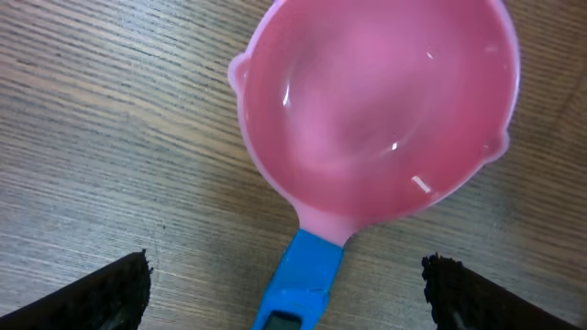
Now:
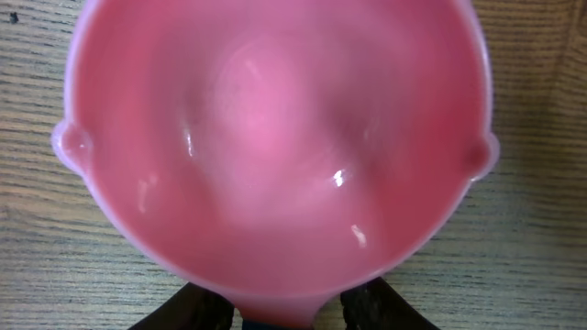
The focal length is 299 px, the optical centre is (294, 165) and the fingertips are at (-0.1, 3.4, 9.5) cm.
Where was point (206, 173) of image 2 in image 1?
[291, 120]
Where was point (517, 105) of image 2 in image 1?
[531, 125]
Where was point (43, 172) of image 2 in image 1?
[163, 93]
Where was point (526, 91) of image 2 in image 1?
[541, 115]
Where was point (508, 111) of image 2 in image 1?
[523, 127]
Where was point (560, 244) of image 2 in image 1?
[535, 238]
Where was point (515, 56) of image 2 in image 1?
[539, 87]
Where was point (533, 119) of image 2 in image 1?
[540, 138]
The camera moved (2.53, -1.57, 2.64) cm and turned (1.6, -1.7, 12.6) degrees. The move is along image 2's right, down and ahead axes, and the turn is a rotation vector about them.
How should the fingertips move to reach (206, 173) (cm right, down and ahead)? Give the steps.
Match in image 1: (291, 120)
Lens distortion: small
Without the rotation = (291, 120) rotated by (-1.6, 1.7, -12.6) degrees = (291, 129)
Disparity in x = 291 - 206 = 85 px
Pixels from centre = 291 - 294 = -3 px
Depth = (focal length * move right - pixels from centre * move ahead) / disparity = (299 * 2.53 - (-3) * 2.64) / 85 = (756.47 - (-7.92)) / 85 = 764.39 / 85 = 9.0 cm
Right of the camera = (x - centre x) * depth / focal length = (206 - 294) * 9.0 / 299 = -2.6 cm
Down from the camera = (y - centre y) * depth / focal length = (173 - 165) * 9.0 / 299 = 0.2 cm
From the fingertips = (right, down, depth) - fingertips = (-2.6, 0.2, 9.0) - (-0.1, 3.4, 9.5) = (-2.5, -3.2, -0.5) cm
Between the fingers? no
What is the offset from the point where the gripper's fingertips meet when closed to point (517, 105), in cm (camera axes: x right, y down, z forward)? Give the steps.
Match in image 1: (531, 125)
Lens distortion: small
Without the rotation = (531, 125) rotated by (-1.6, 1.7, -12.6) degrees = (530, 80)
Disparity in y = 80 - 105 = -25 px
Pixels from centre = 80 - 165 = -85 px
Depth = (focal length * move down - pixels from centre * move ahead) / disparity = (299 * (-1.57) - (-85) * 2.64) / (-25) = (-469.43 - (-224.4)) / (-25) = -245.03 / (-25) = 9.8 cm
Right of the camera = (x - centre x) * depth / focal length = (517 - 294) * 9.8 / 299 = 7.3 cm
Down from the camera = (y - centre y) * depth / focal length = (105 - 165) * 9.8 / 299 = -2.0 cm
From the fingertips = (right, down, depth) - fingertips = (7.3, -2.0, 9.8) - (-0.1, 3.4, 9.5) = (7.4, -5.4, 0.3) cm
Between the fingers? no
